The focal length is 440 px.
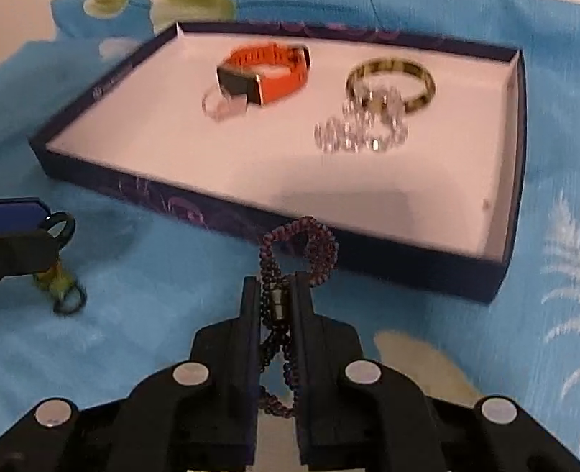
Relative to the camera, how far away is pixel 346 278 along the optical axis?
0.657 ft

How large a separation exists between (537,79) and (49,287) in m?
0.353

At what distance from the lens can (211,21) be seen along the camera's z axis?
1.146 ft

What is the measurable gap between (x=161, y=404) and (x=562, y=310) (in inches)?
6.80

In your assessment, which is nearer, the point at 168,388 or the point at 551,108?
the point at 168,388

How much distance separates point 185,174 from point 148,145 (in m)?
0.048

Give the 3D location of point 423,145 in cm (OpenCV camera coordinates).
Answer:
(8.0, -5.2, 24.9)

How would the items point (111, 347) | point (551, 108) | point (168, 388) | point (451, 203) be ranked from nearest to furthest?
point (168, 388), point (111, 347), point (451, 203), point (551, 108)

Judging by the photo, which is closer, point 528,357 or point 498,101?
point 528,357

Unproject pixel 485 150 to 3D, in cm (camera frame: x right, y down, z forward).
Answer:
(11.6, -4.8, 24.0)

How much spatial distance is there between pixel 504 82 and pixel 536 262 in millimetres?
153

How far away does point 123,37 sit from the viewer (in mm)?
486

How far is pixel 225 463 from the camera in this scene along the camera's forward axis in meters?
0.074

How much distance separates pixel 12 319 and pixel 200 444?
0.191 m

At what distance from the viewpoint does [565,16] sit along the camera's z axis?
0.278m

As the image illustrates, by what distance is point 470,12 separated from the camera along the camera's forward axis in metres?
0.312

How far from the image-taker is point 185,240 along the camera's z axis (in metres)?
0.228

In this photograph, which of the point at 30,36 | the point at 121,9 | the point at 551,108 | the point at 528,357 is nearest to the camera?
the point at 528,357

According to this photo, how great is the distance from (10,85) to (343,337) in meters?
0.496

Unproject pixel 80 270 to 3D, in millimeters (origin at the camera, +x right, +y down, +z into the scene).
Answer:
(-114, 22, 223)

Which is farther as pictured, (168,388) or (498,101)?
(498,101)

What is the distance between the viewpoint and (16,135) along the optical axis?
0.330 metres

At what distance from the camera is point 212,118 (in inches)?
11.68
